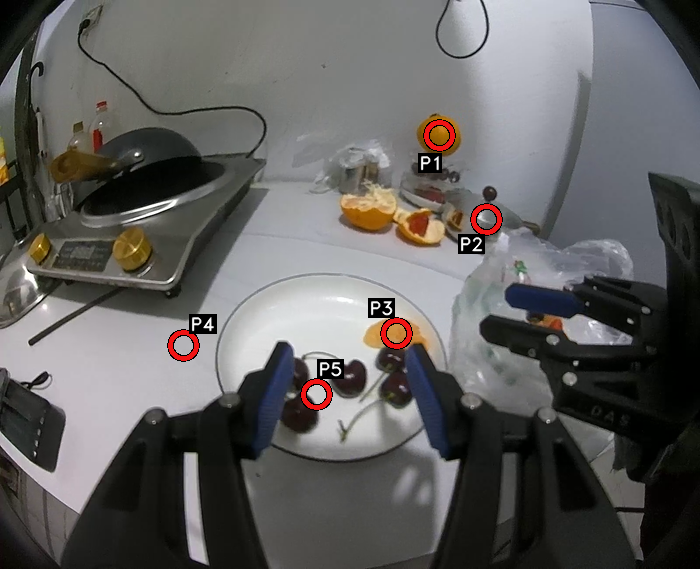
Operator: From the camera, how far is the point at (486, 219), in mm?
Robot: Estimated at 433 millimetres.
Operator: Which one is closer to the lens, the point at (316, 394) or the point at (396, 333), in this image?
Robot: The point at (316, 394) is the nearer one.
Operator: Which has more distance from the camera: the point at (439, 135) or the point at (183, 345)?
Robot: The farther one is the point at (439, 135).
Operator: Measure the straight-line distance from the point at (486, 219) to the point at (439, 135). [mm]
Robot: The distance is about 197 millimetres.
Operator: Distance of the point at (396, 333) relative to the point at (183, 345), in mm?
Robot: 203 millimetres
